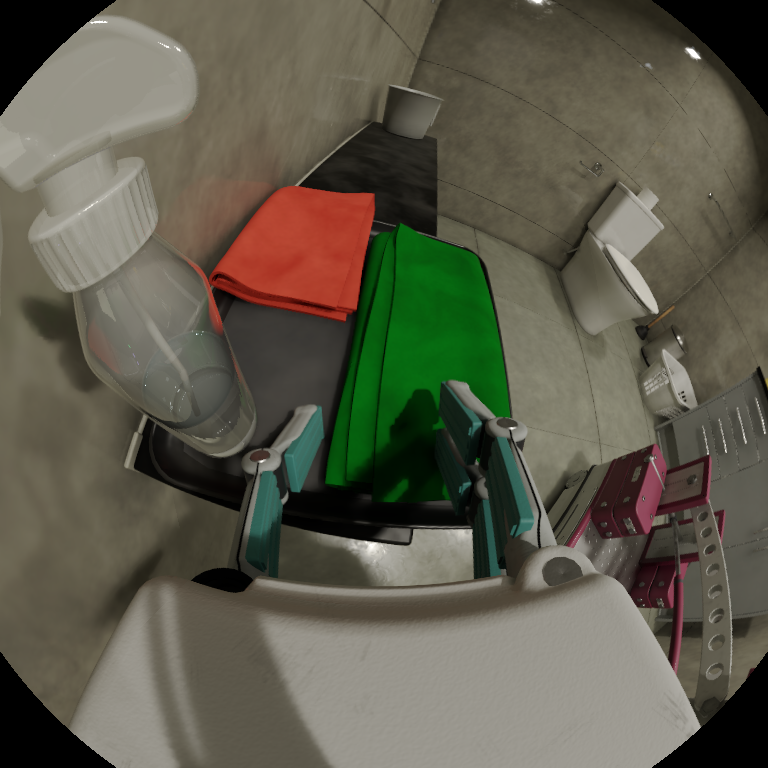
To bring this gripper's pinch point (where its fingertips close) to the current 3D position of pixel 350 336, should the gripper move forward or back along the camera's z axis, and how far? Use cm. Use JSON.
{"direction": "forward", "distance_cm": 5.5}

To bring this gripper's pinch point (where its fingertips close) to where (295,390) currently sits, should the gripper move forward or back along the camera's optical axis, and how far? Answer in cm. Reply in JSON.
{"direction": "forward", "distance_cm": 3.0}

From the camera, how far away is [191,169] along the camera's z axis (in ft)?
0.321

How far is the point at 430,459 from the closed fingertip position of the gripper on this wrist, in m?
0.037

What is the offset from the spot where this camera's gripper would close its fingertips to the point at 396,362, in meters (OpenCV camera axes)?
(0.009, -0.037, 0.033)

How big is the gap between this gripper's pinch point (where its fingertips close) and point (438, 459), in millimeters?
35

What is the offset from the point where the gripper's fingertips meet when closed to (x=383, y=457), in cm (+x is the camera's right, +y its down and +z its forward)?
(0.1, 1.2, 0.8)

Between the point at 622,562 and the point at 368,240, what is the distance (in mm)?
1078

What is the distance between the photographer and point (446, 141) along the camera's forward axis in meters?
1.048

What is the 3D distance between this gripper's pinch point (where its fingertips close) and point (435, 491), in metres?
0.042

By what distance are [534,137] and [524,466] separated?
168.8 centimetres

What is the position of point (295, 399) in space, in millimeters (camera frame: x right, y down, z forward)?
(-51, 9, 156)

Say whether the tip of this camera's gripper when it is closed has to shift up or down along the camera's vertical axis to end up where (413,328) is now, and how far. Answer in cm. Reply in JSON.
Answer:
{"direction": "up", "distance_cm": 6.0}

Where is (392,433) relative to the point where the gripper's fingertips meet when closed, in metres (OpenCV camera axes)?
(0.006, 0.001, 0.015)

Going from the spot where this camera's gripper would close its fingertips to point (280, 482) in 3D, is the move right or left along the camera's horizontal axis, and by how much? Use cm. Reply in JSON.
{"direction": "left", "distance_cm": 3.5}

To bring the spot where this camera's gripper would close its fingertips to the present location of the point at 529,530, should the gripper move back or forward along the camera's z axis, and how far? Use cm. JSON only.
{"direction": "back", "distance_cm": 8.0}

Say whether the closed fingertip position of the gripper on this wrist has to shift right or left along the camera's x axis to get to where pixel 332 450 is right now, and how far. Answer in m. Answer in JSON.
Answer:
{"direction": "left", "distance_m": 0.024}

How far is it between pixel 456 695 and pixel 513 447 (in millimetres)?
69

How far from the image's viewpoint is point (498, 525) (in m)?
0.062

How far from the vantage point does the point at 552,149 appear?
91.8cm
